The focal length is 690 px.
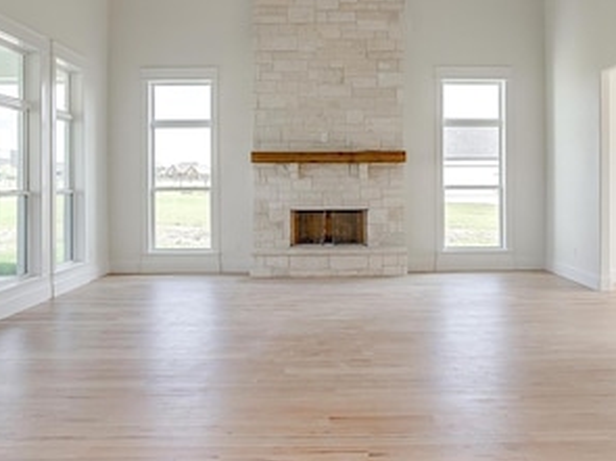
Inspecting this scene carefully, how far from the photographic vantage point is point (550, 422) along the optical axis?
10.1 ft

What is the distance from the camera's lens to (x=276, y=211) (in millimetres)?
7802

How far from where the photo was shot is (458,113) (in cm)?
802

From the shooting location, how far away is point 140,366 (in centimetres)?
410

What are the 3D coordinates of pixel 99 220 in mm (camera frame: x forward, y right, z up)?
(7753, -2283, 133)

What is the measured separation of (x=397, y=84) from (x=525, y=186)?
6.28 ft

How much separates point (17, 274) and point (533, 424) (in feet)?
15.4

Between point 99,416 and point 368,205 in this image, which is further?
point 368,205

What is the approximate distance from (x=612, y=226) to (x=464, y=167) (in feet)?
6.00

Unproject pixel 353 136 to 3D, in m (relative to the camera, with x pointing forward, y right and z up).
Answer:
(7.80, 0.53, 1.08)

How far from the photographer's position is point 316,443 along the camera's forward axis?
2.89 meters

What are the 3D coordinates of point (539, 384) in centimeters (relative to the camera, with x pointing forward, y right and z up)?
(362, 121, -79)

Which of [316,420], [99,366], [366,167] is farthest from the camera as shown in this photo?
[366,167]

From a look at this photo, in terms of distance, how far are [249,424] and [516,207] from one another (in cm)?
566

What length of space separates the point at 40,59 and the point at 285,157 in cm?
267

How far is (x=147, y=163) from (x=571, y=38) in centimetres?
488

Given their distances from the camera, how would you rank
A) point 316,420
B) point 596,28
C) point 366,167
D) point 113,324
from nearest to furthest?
point 316,420 → point 113,324 → point 596,28 → point 366,167

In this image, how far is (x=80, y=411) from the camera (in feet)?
10.9

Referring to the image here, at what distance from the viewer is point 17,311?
5819 mm

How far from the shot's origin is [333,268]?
7686 millimetres

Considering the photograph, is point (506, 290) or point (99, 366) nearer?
point (99, 366)

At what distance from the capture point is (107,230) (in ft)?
26.3

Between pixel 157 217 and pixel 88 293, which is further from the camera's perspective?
pixel 157 217
